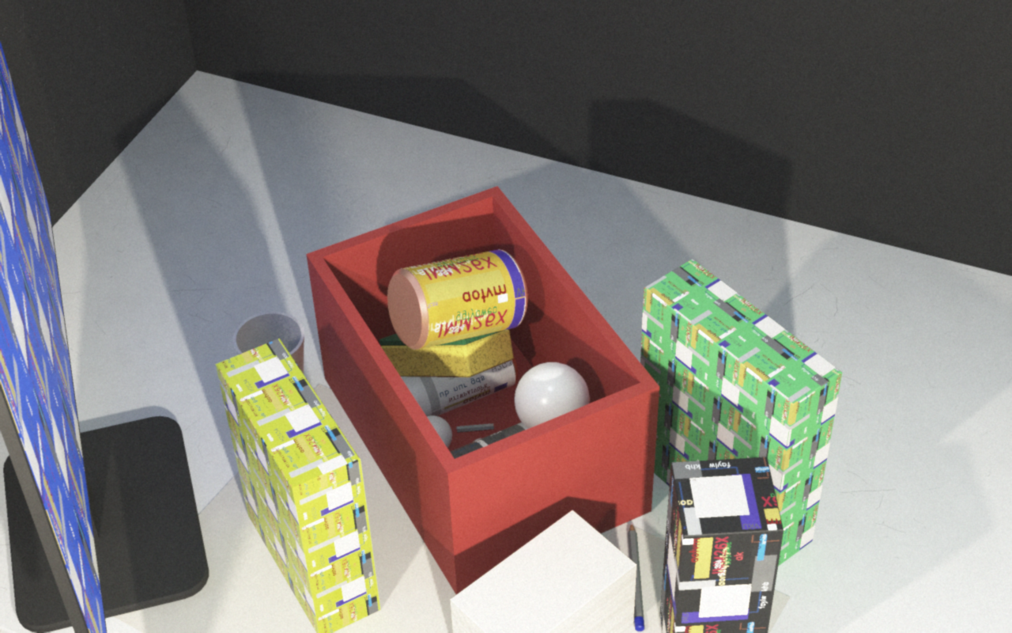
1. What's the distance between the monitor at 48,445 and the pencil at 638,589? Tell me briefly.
They're about 0.55m apart.
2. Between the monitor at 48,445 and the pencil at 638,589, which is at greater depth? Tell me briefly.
That's the pencil.
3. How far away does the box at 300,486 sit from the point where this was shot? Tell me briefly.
That's 1.27m.
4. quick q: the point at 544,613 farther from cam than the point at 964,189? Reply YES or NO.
NO.
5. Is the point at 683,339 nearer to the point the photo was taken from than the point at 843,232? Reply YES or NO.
YES.
